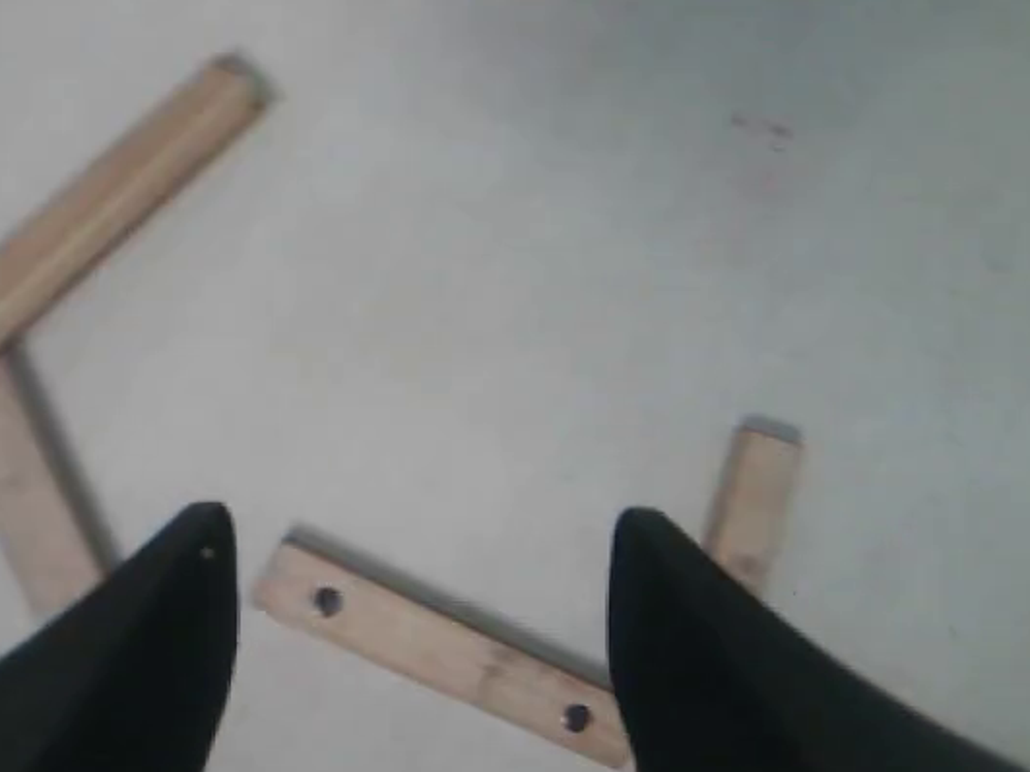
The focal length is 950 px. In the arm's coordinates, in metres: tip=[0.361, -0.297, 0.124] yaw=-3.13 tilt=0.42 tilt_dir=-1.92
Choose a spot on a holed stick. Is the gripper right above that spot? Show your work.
Holed stick: at (449, 643)
Spot straight below the gripper: (345, 456)
Error right in the picture ≈ 0.026 m
Error up in the picture ≈ -0.046 m
Picture right, in the arm's axes = (cos(yaw), sin(yaw)) = (cos(-3.13), sin(-3.13)) = (-1.000, -0.012)
Picture up, in the arm's axes = (-sin(yaw), cos(yaw)) = (0.012, -1.000)
Move = error right * picture right + error up * picture up = 0.026 * (-1.000, -0.012) + (-0.046) * (0.012, -1.000) = (-0.027, 0.046) m
Goal = tip + move = (0.361, -0.297) + (-0.027, 0.046) = (0.334, -0.251) m
Length of the move = sqrt((-0.027)^2 + 0.046^2) = 0.053 m
Lined up (within 0.02 m)? 0.053 >= 0.02, so no
